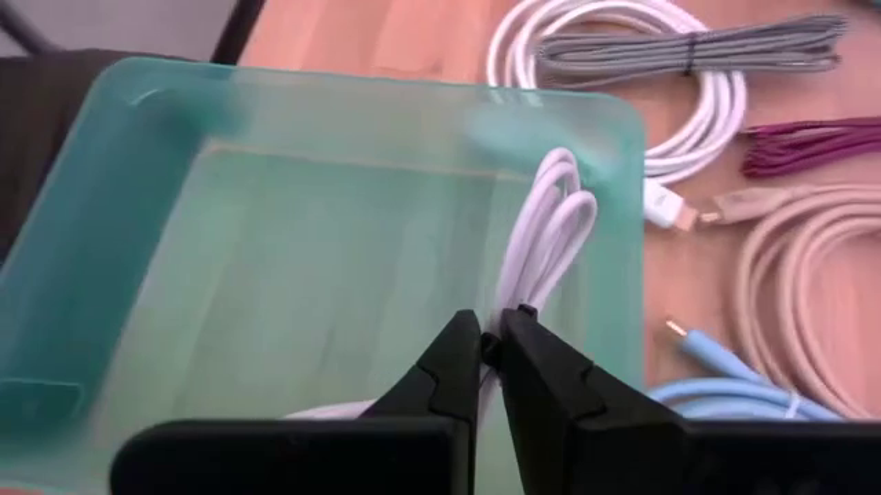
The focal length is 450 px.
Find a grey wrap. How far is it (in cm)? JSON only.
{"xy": [688, 55], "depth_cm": 25.0}
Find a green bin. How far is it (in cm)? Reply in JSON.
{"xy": [207, 275], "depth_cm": 24.3}
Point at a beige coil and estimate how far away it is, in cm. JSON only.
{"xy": [790, 275], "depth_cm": 21.0}
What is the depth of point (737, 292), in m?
0.217
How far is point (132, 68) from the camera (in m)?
0.215
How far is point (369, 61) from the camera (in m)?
0.287
